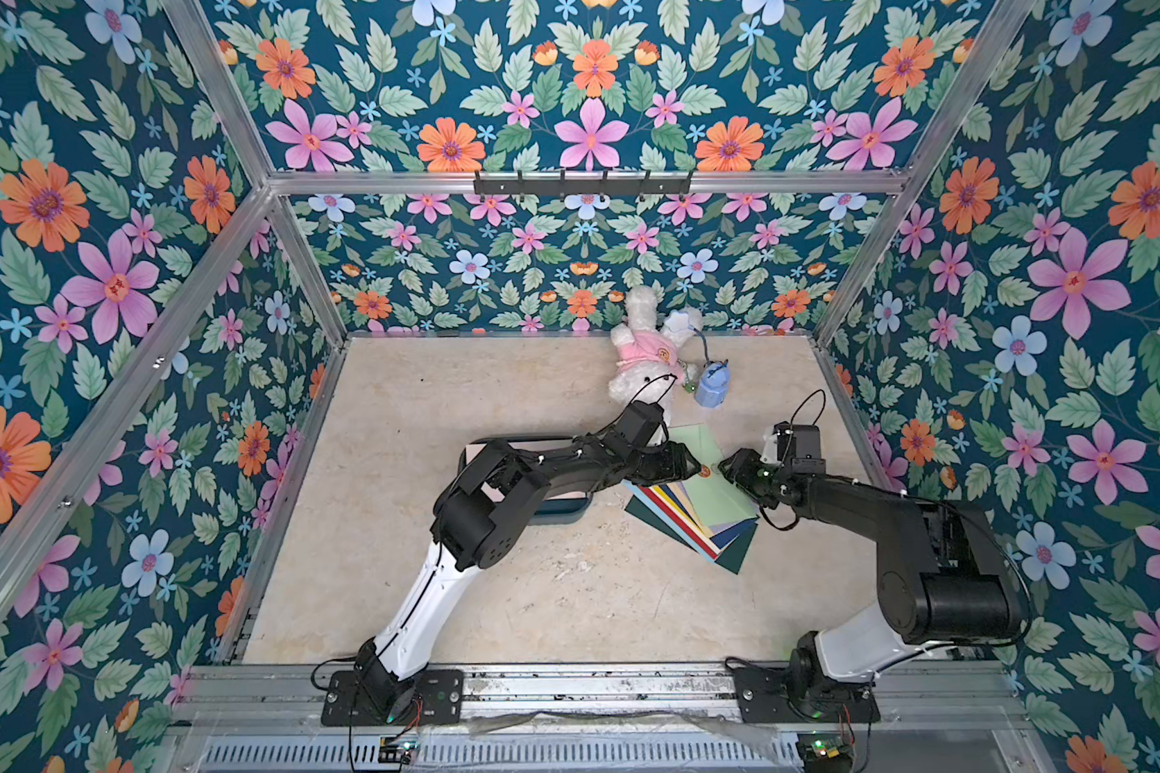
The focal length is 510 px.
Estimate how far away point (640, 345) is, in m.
1.08
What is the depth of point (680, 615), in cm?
83.0
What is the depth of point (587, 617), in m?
0.83
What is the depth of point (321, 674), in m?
0.77
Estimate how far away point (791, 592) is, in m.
0.85
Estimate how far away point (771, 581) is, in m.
0.86
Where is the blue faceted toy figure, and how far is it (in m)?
(715, 377), 1.032 m
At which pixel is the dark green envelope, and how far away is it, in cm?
(732, 561), 88.7 cm
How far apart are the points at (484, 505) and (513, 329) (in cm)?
70.7
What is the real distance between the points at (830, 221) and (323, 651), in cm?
120.9
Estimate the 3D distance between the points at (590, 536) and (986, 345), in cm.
71.1
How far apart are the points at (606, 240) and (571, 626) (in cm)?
74.2
